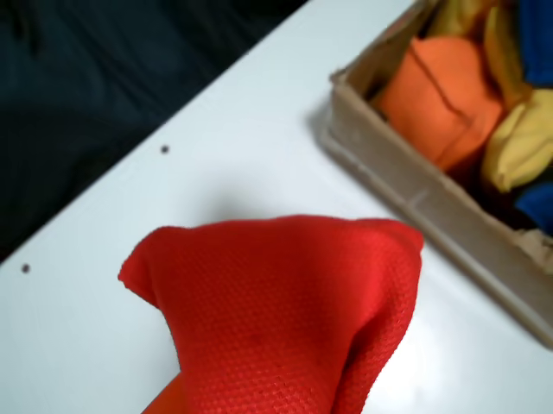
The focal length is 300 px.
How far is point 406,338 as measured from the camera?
0.208m

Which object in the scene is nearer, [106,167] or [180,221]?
[180,221]

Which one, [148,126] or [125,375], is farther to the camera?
[148,126]

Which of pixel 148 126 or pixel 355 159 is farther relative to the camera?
pixel 148 126

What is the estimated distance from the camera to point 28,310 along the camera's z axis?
0.249 meters

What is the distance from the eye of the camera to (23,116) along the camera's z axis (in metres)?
0.296

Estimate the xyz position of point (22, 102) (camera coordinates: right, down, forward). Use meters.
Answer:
(-0.248, -0.108, 0.292)

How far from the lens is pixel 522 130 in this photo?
0.419 ft

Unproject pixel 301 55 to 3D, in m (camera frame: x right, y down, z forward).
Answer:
(0.024, -0.137, 0.263)

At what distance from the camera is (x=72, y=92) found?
0.302 m

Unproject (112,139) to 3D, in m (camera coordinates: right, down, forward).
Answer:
(-0.174, -0.078, 0.324)

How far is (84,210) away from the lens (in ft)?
0.857

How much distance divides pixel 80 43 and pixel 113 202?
6.75 inches

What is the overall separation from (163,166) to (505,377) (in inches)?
11.63

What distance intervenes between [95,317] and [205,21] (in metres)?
0.312

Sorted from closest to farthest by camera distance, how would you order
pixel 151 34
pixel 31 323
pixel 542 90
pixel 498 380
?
pixel 542 90 < pixel 498 380 < pixel 31 323 < pixel 151 34

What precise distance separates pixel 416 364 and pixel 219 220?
0.577 feet

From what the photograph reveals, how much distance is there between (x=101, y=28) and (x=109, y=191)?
172mm

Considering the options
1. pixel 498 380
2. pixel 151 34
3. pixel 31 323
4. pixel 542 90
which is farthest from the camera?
pixel 151 34

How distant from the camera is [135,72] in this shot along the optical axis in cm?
31.2

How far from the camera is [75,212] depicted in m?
0.262

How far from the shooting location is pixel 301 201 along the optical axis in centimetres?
23.8

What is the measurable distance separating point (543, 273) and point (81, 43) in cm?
40.6
